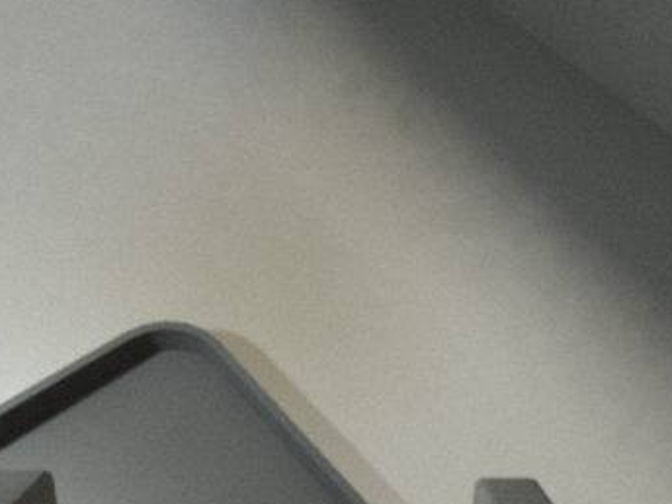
Prompt: How far is the spot at (x=63, y=313) from me, looking through this camera?
Response: 33.5 cm

Prompt: What's the range from the camera to the spot at (x=276, y=356)?
Response: 33.4 cm

Prompt: 16 cm — is the spot at (x=376, y=383) closer than that to the camera? (Y/N)
Response: N

Prompt: What's the distance to the spot at (x=331, y=42) from the camera position?
Response: 62.3 cm

Prompt: How far does the spot at (x=335, y=440) lie from the point of view of this shot?
Response: 29.9 cm

Prompt: Looking at this photo, would you say the spot at (x=598, y=317) is nearer to the camera than the spot at (x=633, y=151)? (Y/N)
Response: Y

Prompt: What's the straight distance from the spot at (x=276, y=356) over to the spot at (x=376, y=383)?
Response: 6.9 cm

